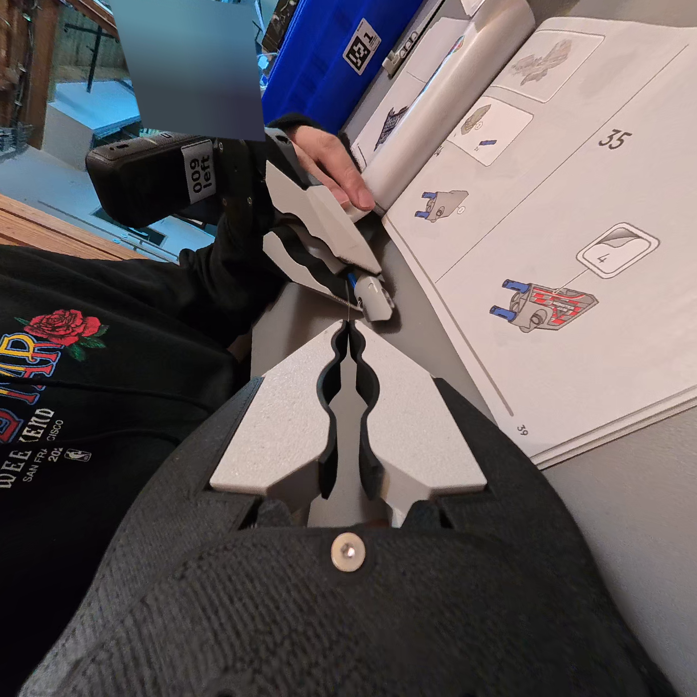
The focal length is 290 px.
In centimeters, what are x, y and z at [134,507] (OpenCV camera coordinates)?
(-4.4, 3.3, 6.0)

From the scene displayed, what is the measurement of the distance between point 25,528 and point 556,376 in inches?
12.76

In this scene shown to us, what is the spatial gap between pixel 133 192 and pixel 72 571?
0.259 meters

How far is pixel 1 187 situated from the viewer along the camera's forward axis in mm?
3082

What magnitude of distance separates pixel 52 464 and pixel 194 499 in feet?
0.837

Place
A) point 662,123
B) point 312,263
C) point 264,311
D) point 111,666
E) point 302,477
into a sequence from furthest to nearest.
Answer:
point 264,311, point 312,263, point 662,123, point 302,477, point 111,666

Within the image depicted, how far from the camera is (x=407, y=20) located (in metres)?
0.342

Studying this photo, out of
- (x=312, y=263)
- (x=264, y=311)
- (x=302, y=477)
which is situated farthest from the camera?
(x=264, y=311)

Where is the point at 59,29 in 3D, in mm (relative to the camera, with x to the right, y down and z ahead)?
(-3422, -3779, 3465)

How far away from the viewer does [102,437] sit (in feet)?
0.803

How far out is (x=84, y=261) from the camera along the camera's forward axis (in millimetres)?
348

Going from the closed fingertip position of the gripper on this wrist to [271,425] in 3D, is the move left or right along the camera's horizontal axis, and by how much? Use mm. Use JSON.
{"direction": "left", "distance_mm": 21}

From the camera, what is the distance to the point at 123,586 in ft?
0.160

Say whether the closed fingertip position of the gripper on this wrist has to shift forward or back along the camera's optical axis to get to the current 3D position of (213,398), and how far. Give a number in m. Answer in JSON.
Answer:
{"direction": "forward", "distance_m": 0.177}

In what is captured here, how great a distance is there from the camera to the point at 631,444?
0.263 ft

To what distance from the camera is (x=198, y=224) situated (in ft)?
14.570

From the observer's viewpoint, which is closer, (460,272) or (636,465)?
(636,465)

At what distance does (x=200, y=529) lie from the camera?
2.21 inches

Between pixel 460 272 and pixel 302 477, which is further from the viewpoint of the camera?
pixel 460 272

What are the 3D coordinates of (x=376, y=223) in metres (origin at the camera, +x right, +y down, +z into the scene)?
(0.023, -0.101, 0.236)

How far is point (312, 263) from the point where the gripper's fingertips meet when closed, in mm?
79

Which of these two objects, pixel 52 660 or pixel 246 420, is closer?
pixel 52 660

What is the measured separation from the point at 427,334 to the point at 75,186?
545.4 centimetres

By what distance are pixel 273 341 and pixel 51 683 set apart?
0.302 metres

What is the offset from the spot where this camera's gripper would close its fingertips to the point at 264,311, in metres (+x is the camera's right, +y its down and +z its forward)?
(-0.118, -0.037, 0.255)

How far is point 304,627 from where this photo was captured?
0.136 feet

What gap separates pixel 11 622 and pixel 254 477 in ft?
0.851
